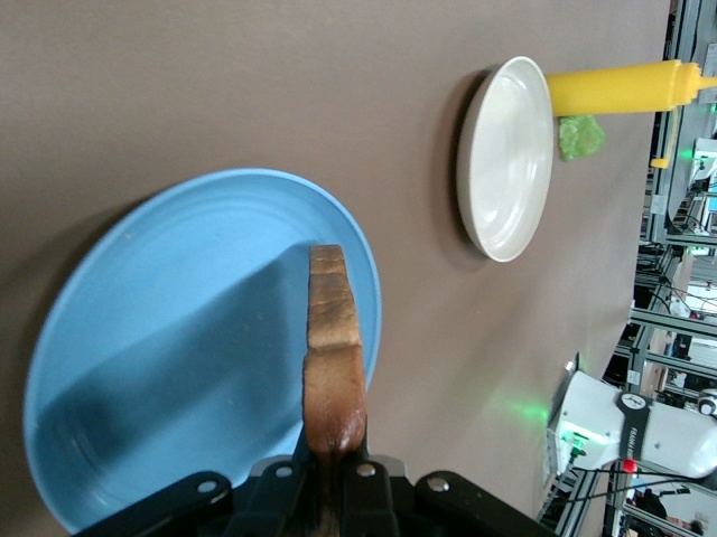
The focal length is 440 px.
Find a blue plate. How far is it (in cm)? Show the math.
Pixel: (165, 371)
Endpoints: (28, 385), (377, 285)
Size in the image = √((377 − 28)² + (385 − 285)²) = 363 px
Actual size ≈ 18.9 cm
Distance from the camera = focal length × actual size ÷ size in the image = 440 × 18.9 ÷ 363 = 22.9 cm
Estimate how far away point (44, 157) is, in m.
0.167
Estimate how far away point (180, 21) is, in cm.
19.8
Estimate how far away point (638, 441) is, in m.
0.775
